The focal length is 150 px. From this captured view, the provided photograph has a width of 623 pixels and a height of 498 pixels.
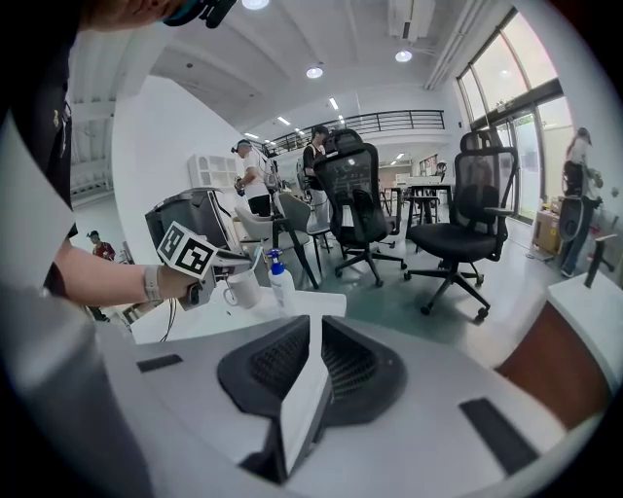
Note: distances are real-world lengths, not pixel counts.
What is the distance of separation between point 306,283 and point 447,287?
3.593ft

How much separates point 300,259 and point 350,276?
51.2 cm

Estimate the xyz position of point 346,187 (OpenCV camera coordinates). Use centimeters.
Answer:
(20.6, -41.1, 99.3)

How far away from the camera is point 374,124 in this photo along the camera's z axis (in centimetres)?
393.5

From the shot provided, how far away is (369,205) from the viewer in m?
0.965

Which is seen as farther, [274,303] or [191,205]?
[191,205]

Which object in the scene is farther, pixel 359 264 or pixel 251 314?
pixel 359 264

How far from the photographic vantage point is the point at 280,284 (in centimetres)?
31.5

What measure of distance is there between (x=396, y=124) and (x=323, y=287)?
568.0 cm

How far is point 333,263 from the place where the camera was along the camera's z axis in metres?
1.594

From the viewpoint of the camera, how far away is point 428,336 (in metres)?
0.599

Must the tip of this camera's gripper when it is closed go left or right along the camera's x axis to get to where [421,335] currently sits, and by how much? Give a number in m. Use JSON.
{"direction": "right", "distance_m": 0.569}

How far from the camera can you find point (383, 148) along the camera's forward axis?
4.214 m

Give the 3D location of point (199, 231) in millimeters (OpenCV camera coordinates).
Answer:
(-1065, -126, 1116)

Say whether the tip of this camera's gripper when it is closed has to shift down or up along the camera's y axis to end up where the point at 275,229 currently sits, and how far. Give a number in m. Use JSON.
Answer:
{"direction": "up", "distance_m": 0.159}

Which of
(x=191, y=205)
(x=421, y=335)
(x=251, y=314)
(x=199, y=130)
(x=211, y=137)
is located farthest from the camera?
(x=211, y=137)

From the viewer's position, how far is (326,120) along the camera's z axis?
15.203 feet

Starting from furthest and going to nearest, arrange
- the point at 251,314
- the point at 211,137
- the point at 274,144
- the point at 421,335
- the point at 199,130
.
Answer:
the point at 274,144 > the point at 211,137 > the point at 199,130 > the point at 421,335 > the point at 251,314

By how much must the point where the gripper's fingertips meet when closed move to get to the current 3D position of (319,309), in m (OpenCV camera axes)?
(0.014, 0.113, 0.251)

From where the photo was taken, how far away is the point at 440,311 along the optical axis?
0.711 meters

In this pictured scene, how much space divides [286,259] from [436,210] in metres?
2.044

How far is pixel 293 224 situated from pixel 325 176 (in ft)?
1.751

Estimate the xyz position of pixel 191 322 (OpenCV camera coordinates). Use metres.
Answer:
(-0.409, 0.253, 0.358)

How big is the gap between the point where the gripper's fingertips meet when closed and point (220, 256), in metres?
0.270

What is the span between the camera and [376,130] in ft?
13.152

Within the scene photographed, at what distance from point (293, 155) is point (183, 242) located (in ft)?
20.348

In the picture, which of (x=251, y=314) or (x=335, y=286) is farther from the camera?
(x=335, y=286)
